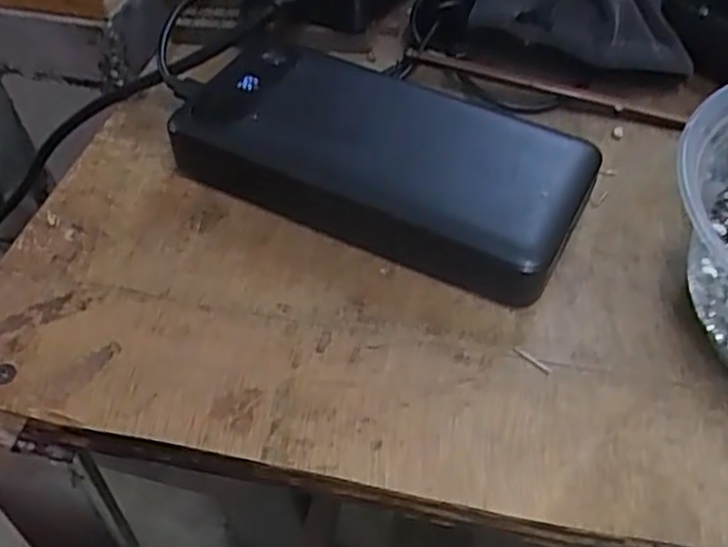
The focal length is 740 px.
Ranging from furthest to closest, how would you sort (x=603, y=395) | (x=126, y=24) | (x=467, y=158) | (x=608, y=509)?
(x=126, y=24) > (x=467, y=158) > (x=603, y=395) > (x=608, y=509)

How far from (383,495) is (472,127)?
13.8 cm

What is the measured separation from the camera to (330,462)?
219mm

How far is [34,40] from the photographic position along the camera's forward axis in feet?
1.643

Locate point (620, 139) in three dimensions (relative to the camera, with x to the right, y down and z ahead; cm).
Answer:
(11.1, -5.8, 31.9)

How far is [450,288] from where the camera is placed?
0.263m

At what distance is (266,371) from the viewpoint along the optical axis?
24.0cm

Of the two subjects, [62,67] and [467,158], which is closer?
[467,158]

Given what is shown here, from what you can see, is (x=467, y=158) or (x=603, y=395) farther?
(x=467, y=158)

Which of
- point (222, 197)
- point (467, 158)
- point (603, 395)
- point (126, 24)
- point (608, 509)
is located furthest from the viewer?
point (126, 24)

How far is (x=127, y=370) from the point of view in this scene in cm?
24.2

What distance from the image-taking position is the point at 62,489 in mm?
261

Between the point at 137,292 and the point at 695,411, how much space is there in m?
0.191

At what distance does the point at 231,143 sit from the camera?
0.278 metres

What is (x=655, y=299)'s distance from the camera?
0.262m

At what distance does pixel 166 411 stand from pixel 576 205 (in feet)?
0.516

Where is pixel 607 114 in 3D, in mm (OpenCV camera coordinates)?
(108, -70, 327)

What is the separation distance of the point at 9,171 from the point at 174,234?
0.886m

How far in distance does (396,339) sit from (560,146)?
3.68 inches

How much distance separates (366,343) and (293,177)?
69 mm

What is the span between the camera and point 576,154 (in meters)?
0.270

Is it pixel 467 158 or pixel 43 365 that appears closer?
pixel 43 365

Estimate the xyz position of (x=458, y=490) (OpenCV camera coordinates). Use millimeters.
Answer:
(27, 62, 214)
